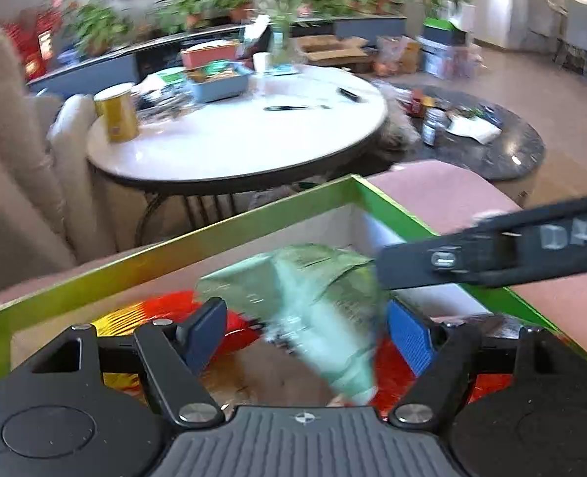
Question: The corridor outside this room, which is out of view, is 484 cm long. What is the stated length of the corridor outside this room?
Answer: The corridor is stated to be 484 cm long.

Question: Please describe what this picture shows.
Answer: A gripper is positioned over an open, green-rimmed box containing a crumpled green item and red and yellow items, with a round white table and a dark low table in the background.

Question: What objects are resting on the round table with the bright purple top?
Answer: The top of the round table is white, not purple.

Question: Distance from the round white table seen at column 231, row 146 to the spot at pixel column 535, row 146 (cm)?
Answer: 79 centimetres

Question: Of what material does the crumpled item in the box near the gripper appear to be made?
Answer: Thin plastic or foil film

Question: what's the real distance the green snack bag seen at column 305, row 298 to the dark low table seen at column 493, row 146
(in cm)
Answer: 88 centimetres

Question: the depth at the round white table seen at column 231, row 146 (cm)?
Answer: 67 centimetres

